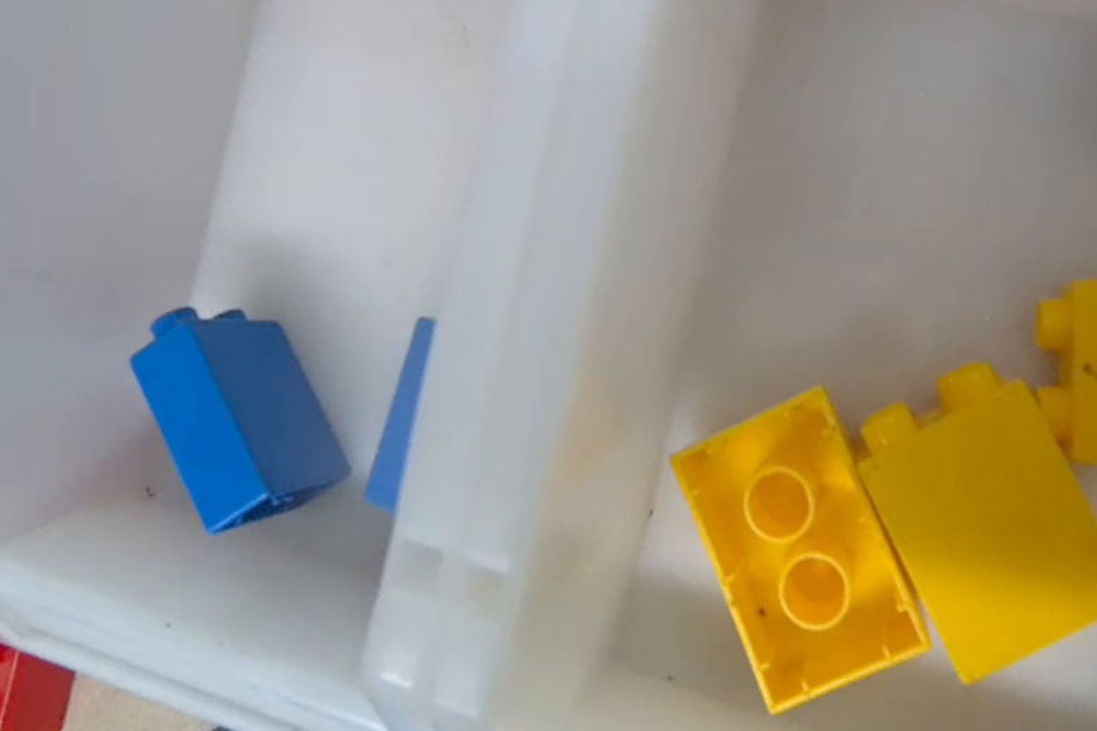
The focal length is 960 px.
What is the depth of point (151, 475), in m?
0.226
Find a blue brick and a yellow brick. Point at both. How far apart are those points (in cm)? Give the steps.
Blue brick: at (221, 378), depth ≈ 19.6 cm
Yellow brick: at (822, 600), depth ≈ 17.7 cm
Offset in the image plane ≈ 12.6 cm
Depth offset = 19.6 - 17.7 = 1.9 cm
Total distance = sqrt(offset in the image plane^2 + depth offset^2) = sqrt(12.6^2 + 1.9^2) = 12.7 cm
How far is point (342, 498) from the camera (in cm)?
21.8
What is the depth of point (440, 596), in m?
0.133
